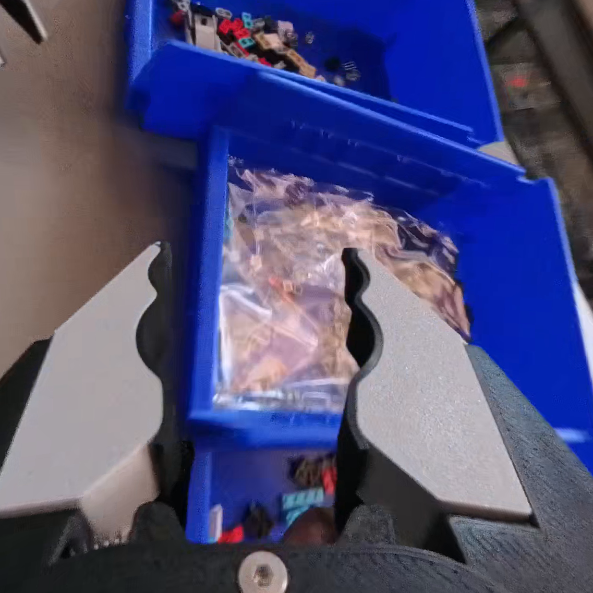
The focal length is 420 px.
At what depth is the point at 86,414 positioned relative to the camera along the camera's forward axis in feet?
0.237

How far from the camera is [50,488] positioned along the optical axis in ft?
0.199

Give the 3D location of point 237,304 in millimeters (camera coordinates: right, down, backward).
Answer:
(-44, 7, -300)

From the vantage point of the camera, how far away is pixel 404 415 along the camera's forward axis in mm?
79

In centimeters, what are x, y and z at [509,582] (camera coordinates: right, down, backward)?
(2.7, 3.7, -5.7)

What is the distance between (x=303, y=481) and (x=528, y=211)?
301 millimetres

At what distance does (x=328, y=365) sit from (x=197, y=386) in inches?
4.70

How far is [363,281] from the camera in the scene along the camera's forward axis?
12.1cm

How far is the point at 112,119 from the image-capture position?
0.310 metres

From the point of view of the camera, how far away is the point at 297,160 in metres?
0.332

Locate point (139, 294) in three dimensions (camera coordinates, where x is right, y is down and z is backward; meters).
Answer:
(-0.040, 0.000, -0.104)

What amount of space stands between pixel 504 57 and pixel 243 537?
8.325ft

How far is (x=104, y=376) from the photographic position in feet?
0.262

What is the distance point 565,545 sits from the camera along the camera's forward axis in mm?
62

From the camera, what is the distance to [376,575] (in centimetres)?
5.3
